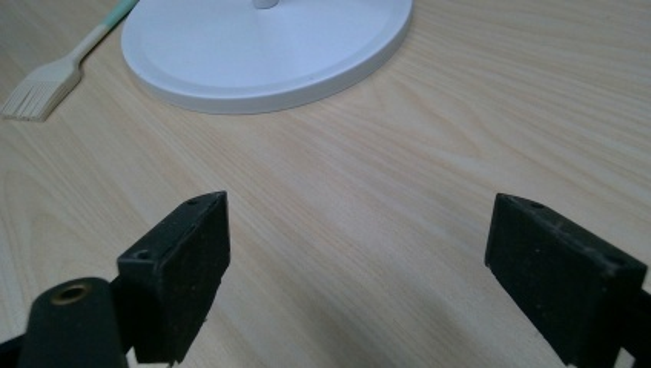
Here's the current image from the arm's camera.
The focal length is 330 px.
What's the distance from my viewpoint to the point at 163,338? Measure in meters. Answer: The depth is 0.064 m.
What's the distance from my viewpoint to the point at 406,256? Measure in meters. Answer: The depth is 0.137 m.
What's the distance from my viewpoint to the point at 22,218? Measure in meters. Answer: The depth is 0.166 m.
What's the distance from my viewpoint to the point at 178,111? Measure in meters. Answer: The depth is 0.200 m.
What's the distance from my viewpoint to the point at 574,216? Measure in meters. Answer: The depth is 0.140 m.
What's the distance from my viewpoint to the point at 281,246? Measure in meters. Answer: The depth is 0.145 m.
